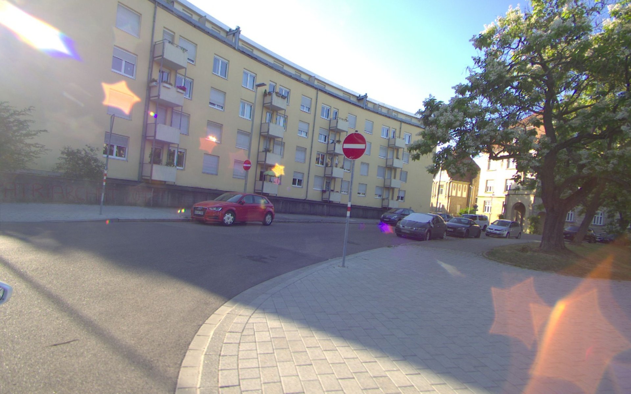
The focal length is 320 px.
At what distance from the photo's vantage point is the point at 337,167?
1588 inches

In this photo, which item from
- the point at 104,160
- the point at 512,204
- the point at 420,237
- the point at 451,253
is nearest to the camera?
the point at 451,253

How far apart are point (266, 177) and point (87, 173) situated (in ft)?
56.4

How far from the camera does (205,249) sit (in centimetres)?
777

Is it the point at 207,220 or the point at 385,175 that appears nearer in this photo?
the point at 207,220

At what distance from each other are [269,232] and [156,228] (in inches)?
155

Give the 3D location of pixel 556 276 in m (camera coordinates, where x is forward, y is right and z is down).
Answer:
(8.59, 6.35, 1.81)

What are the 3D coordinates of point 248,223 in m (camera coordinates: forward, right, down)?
(16.76, -3.52, 0.87)

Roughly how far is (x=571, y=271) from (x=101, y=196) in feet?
57.3

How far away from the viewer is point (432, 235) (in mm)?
17415

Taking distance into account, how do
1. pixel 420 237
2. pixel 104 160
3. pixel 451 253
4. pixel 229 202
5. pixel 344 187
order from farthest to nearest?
1. pixel 344 187
2. pixel 104 160
3. pixel 420 237
4. pixel 229 202
5. pixel 451 253

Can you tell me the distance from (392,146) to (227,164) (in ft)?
82.2

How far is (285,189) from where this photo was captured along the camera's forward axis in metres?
35.3

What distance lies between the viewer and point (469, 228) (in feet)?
73.7

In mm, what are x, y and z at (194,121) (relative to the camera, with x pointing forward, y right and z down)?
(26689, -10049, -6667)

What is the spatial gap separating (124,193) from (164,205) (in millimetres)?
2164

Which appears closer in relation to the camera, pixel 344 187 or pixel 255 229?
pixel 255 229

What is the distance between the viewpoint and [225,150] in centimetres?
2931

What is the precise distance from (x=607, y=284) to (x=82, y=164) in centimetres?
2280

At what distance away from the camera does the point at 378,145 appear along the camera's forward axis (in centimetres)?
4483

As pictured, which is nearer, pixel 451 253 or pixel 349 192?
pixel 451 253

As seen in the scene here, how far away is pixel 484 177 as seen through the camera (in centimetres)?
6253

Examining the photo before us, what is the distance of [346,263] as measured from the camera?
307 inches
